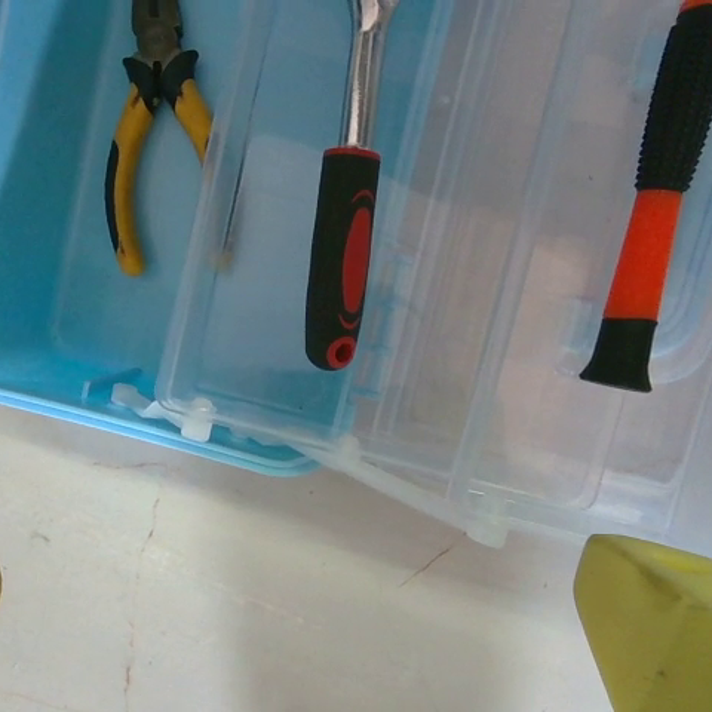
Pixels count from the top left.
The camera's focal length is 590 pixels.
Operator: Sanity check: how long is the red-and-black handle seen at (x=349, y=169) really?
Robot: 2.6 in
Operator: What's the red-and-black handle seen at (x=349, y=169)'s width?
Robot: 0.7 in
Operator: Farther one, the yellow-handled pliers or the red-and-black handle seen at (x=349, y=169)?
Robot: the yellow-handled pliers
